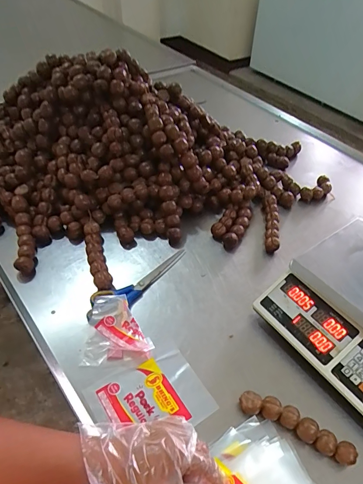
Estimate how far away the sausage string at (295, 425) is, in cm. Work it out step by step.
Edge pixels: (240, 395), (358, 457)
True size ≈ 21.1 cm
Size in the image = √((358 - 240)² + (457 - 395)²) = 133 px
Focal length ≈ 340 px
Distance from the camera = focal length · true size / size in the image = 340 · 21.1 / 133 = 53.9 cm
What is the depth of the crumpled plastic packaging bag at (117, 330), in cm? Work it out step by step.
Edge pixels: (85, 346), (153, 346)
True size ≈ 13.0 cm
Size in the image = 153 - 85 = 68 px
Distance from the camera = focal length · true size / size in the image = 340 · 13.0 / 68 = 65.0 cm
